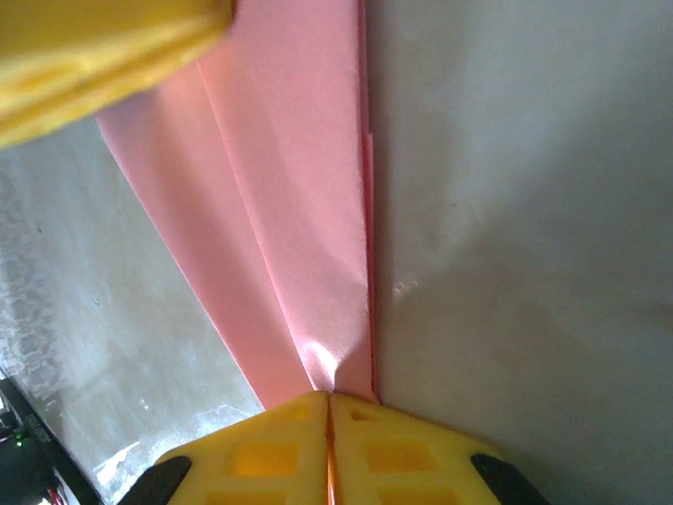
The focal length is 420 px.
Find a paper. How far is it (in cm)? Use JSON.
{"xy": [244, 157], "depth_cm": 8.5}
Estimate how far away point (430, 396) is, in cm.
7.5
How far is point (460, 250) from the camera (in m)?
0.063
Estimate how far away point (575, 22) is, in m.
0.046
